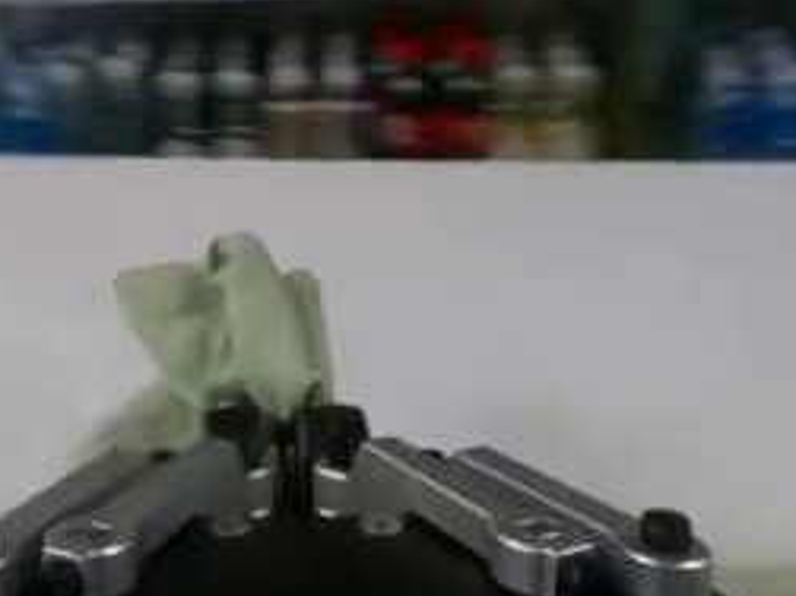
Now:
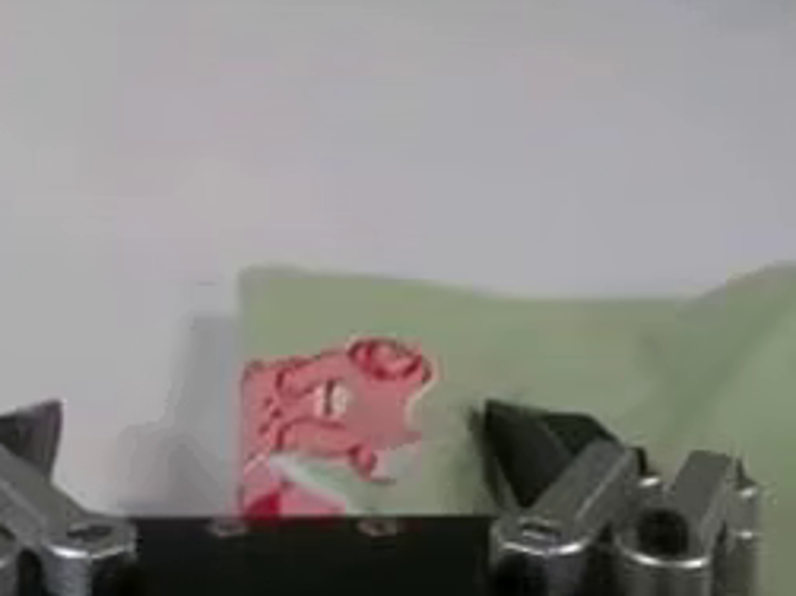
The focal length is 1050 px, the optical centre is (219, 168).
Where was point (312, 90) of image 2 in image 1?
[468, 316]
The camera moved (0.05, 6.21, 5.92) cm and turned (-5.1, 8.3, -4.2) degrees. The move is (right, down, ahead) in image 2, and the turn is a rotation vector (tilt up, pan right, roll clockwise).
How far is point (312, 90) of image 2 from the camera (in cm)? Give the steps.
Match in image 1: (468, 316)
Lens distortion: small
Corrected for the turn = (468, 316) rotated by (5.1, -8.3, 4.2) degrees = (302, 231)
Parallax in y = 231 - 90 = 141 px
Pixels from centre = 231 - 168 = 63 px
Depth = (focal length * move down - pixels from centre * move ahead) / parallax = (1050 * 6.21 - 63 * 5.92) / 141 = (6520.5 - 372.96) / 141 = 6147.54 / 141 = 43.6 cm
